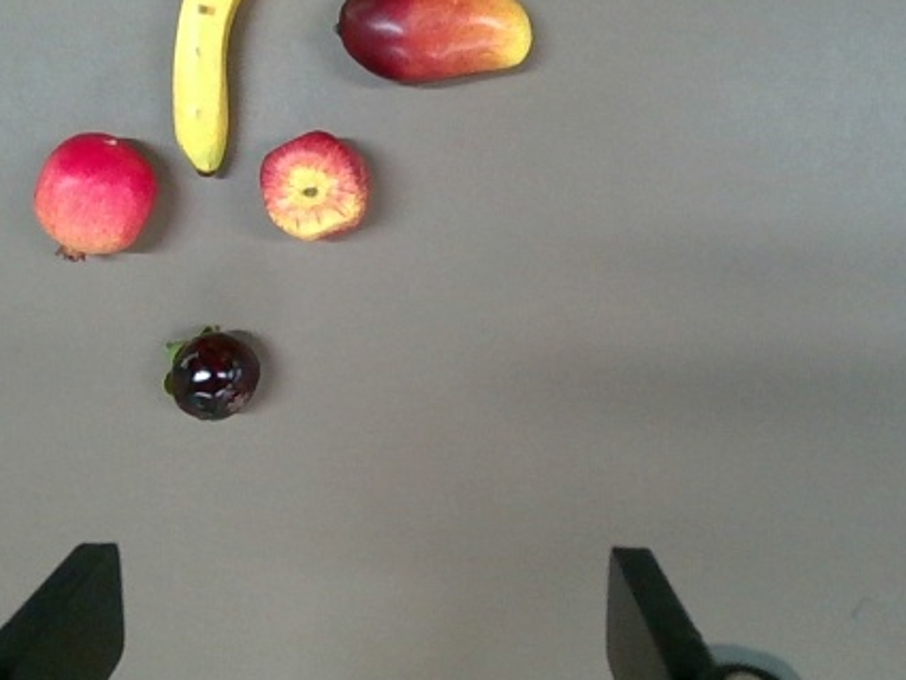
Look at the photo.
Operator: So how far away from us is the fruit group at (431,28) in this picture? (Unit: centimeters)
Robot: About 51.1 cm from the camera.
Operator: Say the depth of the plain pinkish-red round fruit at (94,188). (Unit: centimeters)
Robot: 52.1 cm.
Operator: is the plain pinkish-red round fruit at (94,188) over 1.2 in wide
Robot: Yes
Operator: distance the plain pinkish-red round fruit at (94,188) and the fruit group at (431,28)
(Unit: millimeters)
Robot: Estimated: 234 mm.
